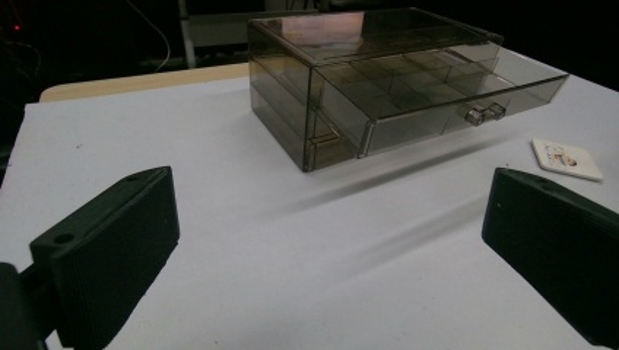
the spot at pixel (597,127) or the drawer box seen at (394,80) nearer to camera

the drawer box seen at (394,80)

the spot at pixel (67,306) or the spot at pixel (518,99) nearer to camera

the spot at pixel (67,306)

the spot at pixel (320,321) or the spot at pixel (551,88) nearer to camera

the spot at pixel (320,321)

